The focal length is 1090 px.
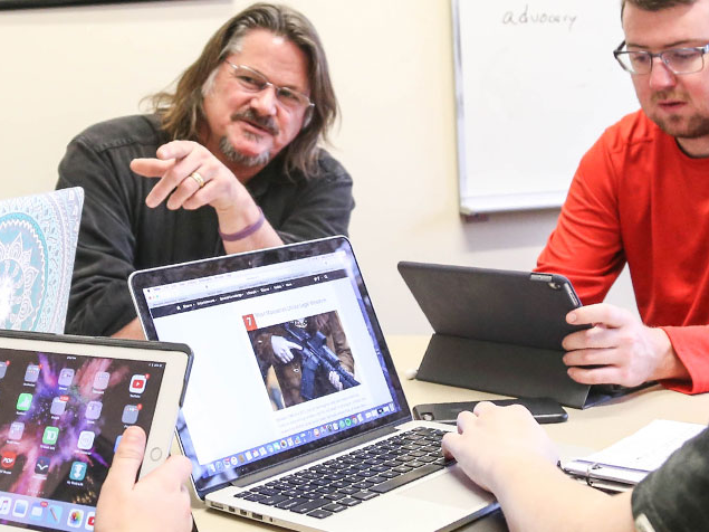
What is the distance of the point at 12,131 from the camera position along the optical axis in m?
2.65

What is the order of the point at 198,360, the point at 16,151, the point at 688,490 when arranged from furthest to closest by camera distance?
the point at 16,151 → the point at 198,360 → the point at 688,490

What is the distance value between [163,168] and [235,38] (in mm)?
718

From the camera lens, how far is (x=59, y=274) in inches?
51.6

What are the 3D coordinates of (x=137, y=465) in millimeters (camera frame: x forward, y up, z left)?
(914, -170, 183)

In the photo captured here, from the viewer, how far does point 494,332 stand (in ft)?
5.32

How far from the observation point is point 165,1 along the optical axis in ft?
8.78

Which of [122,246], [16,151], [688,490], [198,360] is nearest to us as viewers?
[688,490]

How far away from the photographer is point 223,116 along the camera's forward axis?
2208 mm

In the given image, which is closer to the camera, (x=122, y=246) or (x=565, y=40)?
(x=122, y=246)

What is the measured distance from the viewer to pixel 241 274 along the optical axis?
1.25m

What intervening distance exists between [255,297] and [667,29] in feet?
3.53

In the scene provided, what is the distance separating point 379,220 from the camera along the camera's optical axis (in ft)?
9.77

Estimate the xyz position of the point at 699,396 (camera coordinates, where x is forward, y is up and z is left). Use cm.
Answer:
(159, -18, -47)

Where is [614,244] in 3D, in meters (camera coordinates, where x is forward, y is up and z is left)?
(2.22, 0.04, -0.50)

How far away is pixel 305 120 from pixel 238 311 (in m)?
1.14

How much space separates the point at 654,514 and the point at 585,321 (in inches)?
25.7

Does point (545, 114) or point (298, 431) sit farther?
point (545, 114)

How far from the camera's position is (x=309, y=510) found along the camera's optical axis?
3.49ft

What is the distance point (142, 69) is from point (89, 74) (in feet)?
0.43

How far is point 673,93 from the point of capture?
2028mm

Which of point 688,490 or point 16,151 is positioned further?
point 16,151

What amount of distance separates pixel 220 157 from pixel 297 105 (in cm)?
19
